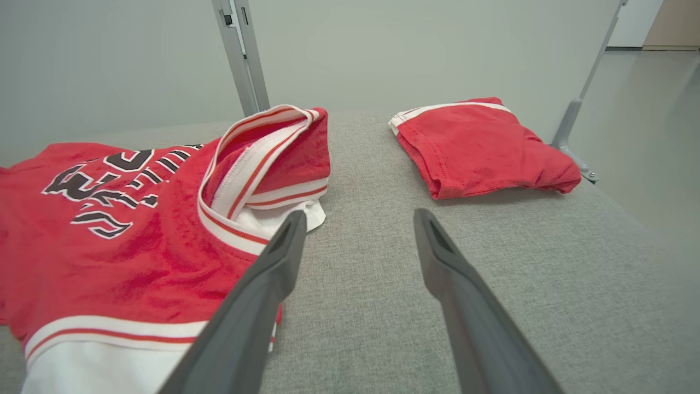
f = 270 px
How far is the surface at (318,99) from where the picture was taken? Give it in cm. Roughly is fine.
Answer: That's 75cm.
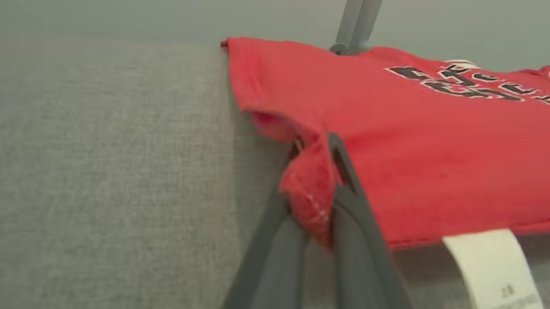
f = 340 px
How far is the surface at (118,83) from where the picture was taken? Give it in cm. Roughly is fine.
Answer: That's 21cm.
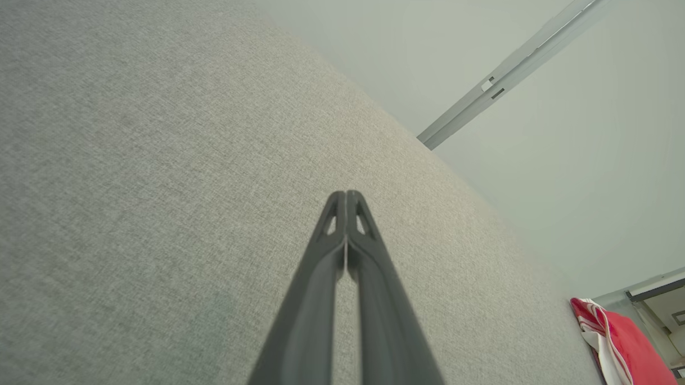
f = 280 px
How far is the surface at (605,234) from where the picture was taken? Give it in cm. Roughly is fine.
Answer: That's 91cm.
